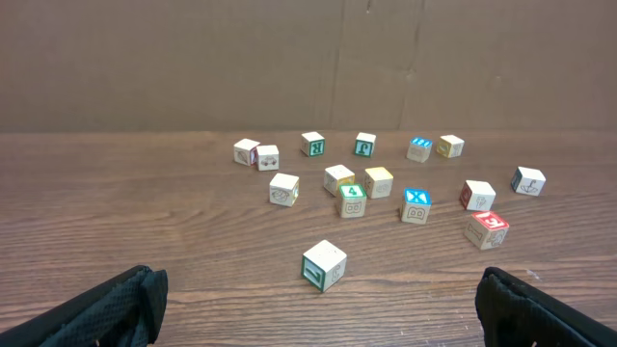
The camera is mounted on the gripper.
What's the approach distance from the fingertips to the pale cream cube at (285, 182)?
The pale cream cube at (285, 182) is 283 mm ahead.
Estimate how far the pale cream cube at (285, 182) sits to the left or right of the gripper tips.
About 30 mm left, I think.
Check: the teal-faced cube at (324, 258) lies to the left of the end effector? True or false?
false
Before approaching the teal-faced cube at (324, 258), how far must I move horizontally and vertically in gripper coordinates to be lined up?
The alignment correction needed for the teal-faced cube at (324, 258) in the gripper frame is 14 mm right and 126 mm down.
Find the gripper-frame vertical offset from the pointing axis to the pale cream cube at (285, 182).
The TCP, moving up or down in the gripper frame to center on the pale cream cube at (285, 182), needs to go 113 mm down.
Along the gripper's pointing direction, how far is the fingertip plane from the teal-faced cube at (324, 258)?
The teal-faced cube at (324, 258): 156 mm.
